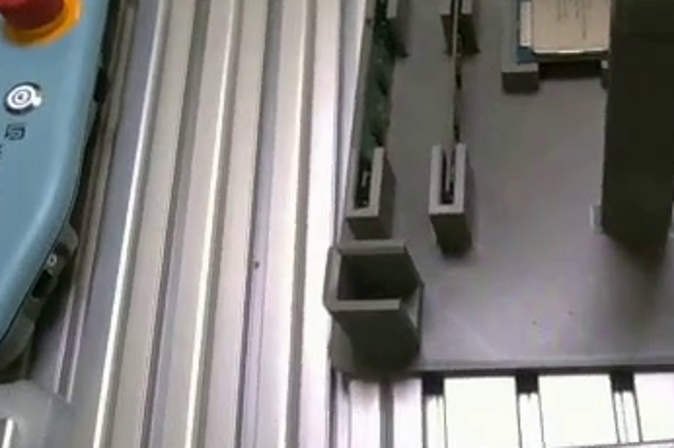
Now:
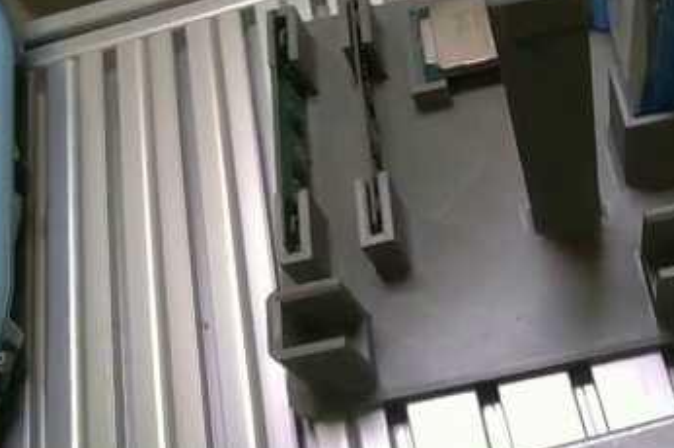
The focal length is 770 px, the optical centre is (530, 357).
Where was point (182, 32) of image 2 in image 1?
out of view
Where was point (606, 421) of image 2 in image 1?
[640, 431]
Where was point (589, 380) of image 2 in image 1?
[629, 387]
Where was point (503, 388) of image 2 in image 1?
[543, 379]
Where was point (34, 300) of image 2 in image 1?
[91, 209]
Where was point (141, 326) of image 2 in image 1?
[193, 253]
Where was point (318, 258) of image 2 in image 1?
[382, 217]
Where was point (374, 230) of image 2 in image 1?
[444, 200]
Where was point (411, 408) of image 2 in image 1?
[449, 382]
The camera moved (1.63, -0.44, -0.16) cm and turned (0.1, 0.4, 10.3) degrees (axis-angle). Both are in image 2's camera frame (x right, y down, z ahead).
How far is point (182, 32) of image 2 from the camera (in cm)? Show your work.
Same point in image 1: out of view, so can't triangulate
Estimated depth ≈ 42.8 cm
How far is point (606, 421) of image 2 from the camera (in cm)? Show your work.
Same point in image 1: (640, 431)
Lens distortion: small
Without the rotation = (640, 431) rotated by (-0.1, -0.4, -10.3) degrees = (646, 412)
Shift in x = 646 - 606 = 40 px
Pixels from centre = 646 - 530 = 116 px
Depth = (focal length · move right - pixels from centre · move ahead) / shift = (770 · 1.63 - 116 · (-0.16)) / 40 = (1255.1 - (-18.56)) / 40 = 1273.66 / 40 = 31.8 cm
